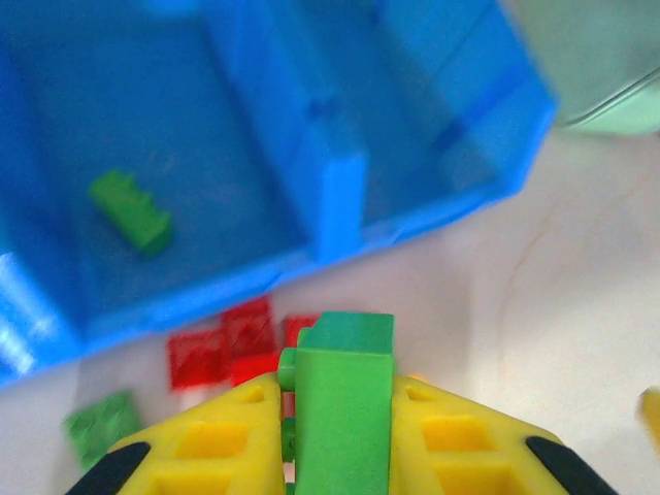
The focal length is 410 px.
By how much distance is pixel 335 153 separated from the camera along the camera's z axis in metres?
0.194

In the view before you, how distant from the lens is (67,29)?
0.918ft

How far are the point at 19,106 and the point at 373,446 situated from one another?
292 mm

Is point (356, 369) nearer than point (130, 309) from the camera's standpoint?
Yes

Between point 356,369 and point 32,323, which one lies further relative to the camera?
point 32,323

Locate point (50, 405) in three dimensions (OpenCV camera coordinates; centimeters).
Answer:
(-16.0, 9.0, 22.8)

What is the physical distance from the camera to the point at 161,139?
283 millimetres

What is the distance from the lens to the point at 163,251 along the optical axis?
264 mm

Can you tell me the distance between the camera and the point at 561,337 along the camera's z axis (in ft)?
1.111

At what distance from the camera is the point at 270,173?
27.0 centimetres

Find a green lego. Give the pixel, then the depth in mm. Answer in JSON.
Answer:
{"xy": [345, 397], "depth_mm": 76}

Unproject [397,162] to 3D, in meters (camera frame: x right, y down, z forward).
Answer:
(0.055, -0.070, 0.335)

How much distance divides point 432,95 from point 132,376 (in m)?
0.296

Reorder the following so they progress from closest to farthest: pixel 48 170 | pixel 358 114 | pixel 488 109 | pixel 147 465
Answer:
pixel 147 465, pixel 48 170, pixel 488 109, pixel 358 114

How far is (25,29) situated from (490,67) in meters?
0.313

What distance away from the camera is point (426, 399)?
79 mm

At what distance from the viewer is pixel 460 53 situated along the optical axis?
29.2cm

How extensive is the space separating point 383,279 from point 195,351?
0.468 ft
